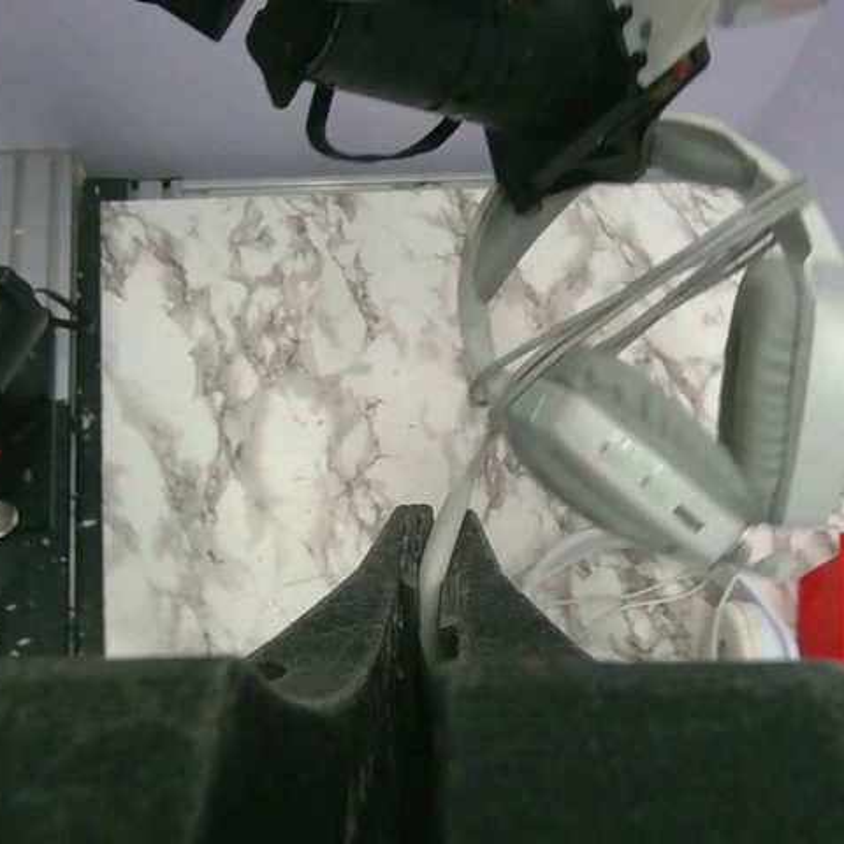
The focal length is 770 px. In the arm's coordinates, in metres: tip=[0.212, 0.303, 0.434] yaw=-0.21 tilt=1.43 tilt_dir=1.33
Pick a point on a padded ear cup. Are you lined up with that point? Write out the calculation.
Padded ear cup: pixel (769, 341)
Spot straight below the gripper: (328, 787)
Error right in the picture ≈ 0.146 m
Error up in the picture ≈ 0.126 m
Picture right, in the arm's axes = (cos(yaw), sin(yaw)) = (cos(-0.21), sin(-0.21)) = (0.978, -0.208)
Picture up, in the arm's axes = (-sin(yaw), cos(yaw)) = (0.208, 0.978)
Move = error right * picture right + error up * picture up = 0.146 * (0.978, -0.208) + 0.126 * (0.208, 0.978) = (0.169, 0.093) m
Target = tip + move = (0.212, 0.303) + (0.169, 0.093) = (0.381, 0.396) m
Distance to move = sqrt(0.169^2 + 0.093^2) = 0.193 m
Lined up (within 0.02 m)? 0.193 >= 0.02, so no
